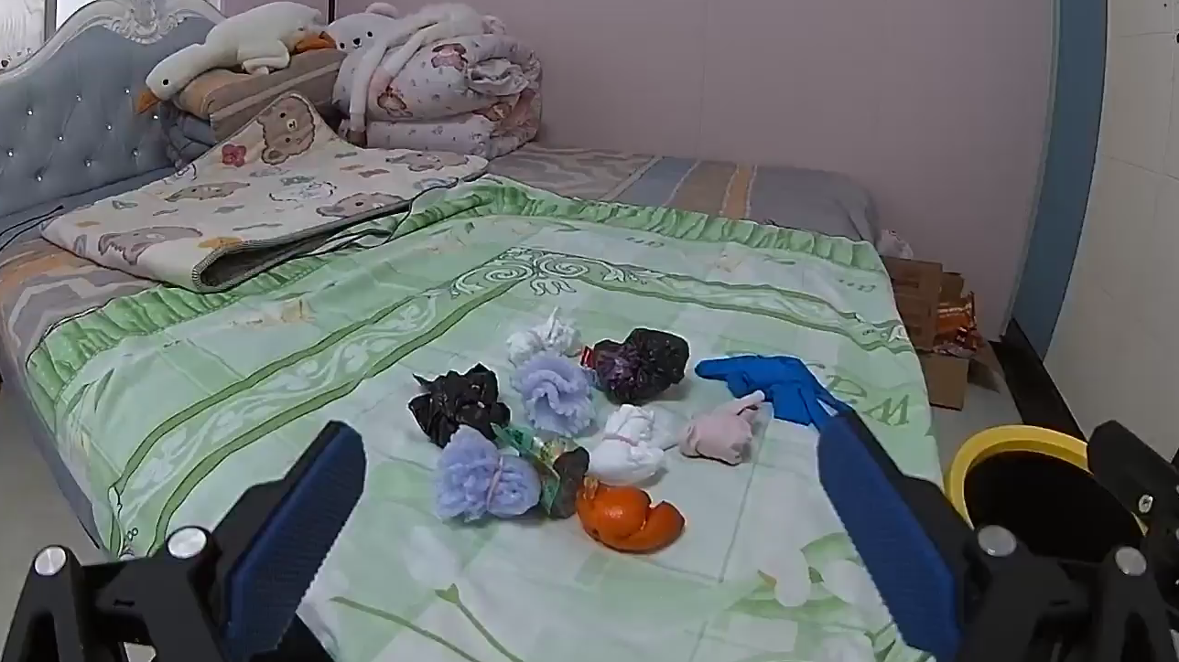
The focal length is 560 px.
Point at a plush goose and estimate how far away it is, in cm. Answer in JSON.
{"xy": [241, 46], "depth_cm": 150.8}
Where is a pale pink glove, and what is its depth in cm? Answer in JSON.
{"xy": [722, 424], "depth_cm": 41.8}
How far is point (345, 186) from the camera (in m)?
1.15
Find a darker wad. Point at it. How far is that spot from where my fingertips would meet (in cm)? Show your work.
Where the fingertips would meet: pixel (588, 412), depth ≈ 13.1 cm
Darker wad: pixel (640, 365), depth ≈ 49.7 cm
Ahead = object depth - fingertip depth = 49.7 - 13.1 = 36.6 cm
Right of the fingertips ≈ 4.5 cm
Down from the fingertips ≈ 5.4 cm
Distance = √(ahead² + right² + down²) = √(36.6² + 4.5² + 5.4²) = 37.3 cm
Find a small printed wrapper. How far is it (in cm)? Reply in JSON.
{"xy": [556, 471], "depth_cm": 34.6}
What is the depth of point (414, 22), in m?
1.69
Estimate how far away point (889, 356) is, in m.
0.60
